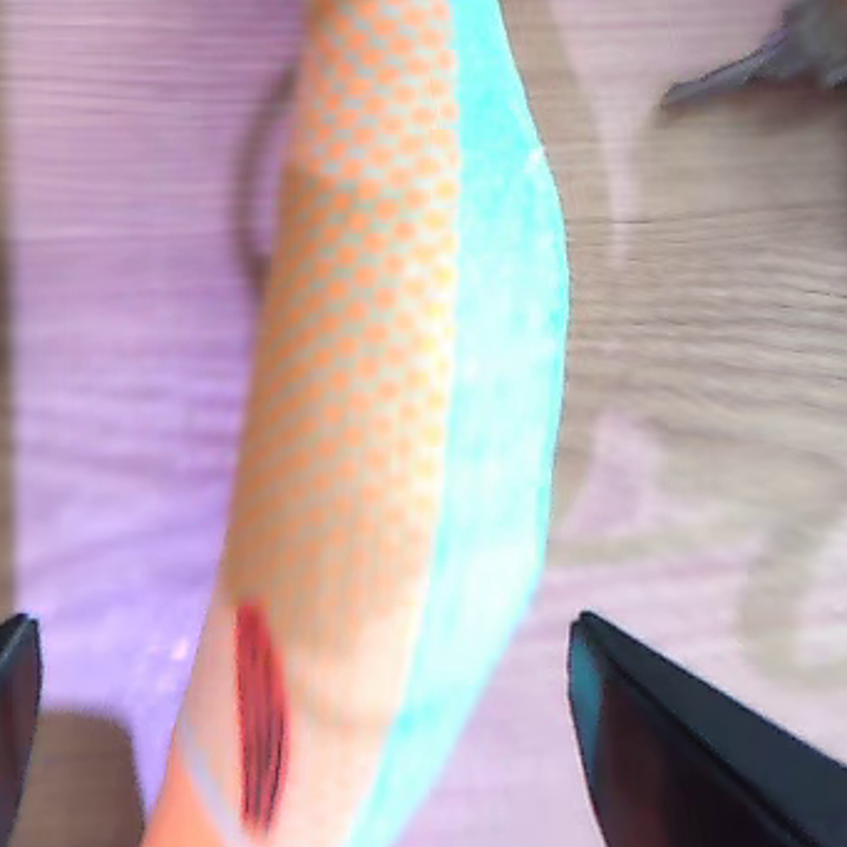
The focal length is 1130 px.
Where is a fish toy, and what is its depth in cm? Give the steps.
Pixel: (383, 435)
Edges: (251, 390), (557, 438)
Size in pixels = sqrt((557 - 251)^2 + (438 - 390)^2) = 310 px
Real size ≈ 4.9 cm
Depth = focal length * real size / size in pixels = 1130 * 4.9 / 310 = 17.9 cm
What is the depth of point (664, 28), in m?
0.21
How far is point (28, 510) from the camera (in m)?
0.23
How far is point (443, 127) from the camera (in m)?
0.17
